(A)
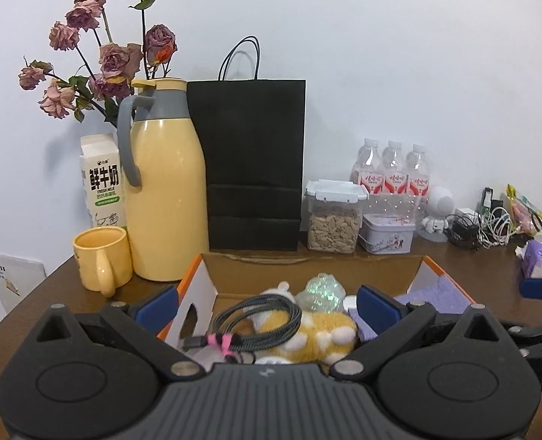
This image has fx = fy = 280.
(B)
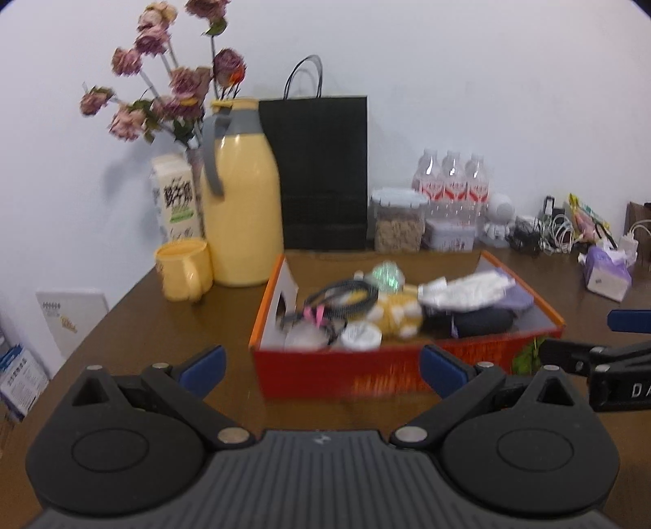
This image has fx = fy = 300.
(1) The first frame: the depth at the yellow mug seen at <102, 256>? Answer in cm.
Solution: 34.1 centimetres.
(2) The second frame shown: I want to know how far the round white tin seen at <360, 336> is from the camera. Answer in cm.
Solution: 29.4 centimetres.
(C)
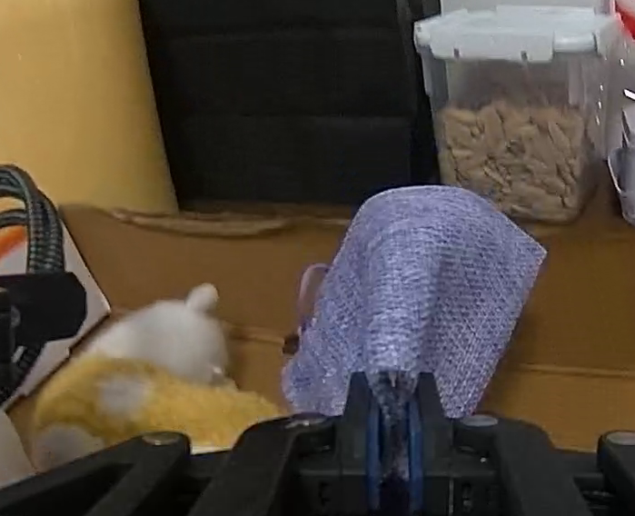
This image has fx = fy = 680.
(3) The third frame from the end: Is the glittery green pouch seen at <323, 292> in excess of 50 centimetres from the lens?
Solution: No.
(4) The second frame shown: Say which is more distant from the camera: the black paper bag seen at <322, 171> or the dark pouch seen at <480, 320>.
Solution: The black paper bag.
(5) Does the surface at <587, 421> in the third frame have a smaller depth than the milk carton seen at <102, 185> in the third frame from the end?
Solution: Yes.
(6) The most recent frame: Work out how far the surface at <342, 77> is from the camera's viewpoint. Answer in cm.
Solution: 45.0 centimetres.
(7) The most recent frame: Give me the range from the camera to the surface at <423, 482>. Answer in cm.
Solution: 9.2 centimetres.
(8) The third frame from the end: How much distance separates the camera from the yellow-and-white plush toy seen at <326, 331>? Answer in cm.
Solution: 25.9 centimetres.
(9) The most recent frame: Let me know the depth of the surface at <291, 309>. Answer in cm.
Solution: 32.4 centimetres.
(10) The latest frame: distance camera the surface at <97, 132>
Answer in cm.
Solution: 41.4 centimetres.
